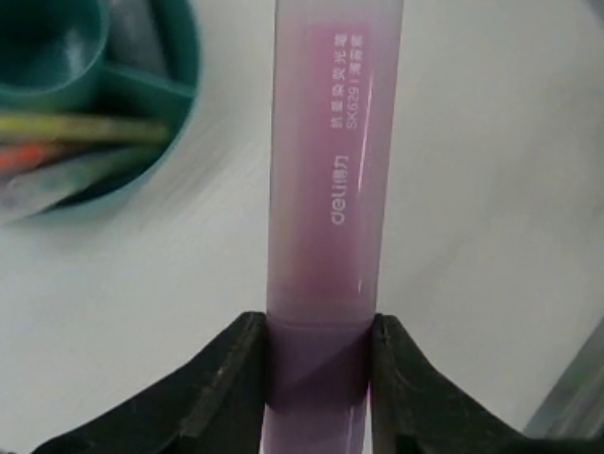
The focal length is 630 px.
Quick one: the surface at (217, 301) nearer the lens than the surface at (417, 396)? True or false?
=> false
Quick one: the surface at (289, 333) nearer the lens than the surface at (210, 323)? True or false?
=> true
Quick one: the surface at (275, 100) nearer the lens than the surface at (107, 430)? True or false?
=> false
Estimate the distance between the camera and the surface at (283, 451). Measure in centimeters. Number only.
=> 13.8
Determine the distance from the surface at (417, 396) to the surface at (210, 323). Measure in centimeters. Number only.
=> 29.6
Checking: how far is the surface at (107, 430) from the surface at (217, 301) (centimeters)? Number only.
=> 30.1
